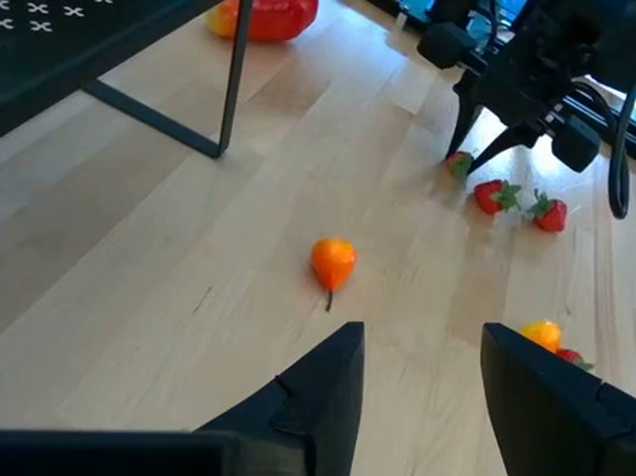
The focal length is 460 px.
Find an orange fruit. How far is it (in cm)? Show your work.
Pixel: (540, 330)
Edges: (529, 323), (561, 342)
Apparent size = √((561 − 529)² + (342 − 323)²) = 37 px
True size ≈ 2.8 cm
Distance from the camera = focal length × true size ÷ apparent size = 460 × 2.8 ÷ 37 = 34.8 cm
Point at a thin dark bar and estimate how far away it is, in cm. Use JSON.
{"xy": [106, 92], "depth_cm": 35.8}
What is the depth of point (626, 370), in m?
0.408
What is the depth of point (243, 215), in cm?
34.4
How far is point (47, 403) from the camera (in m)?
0.231
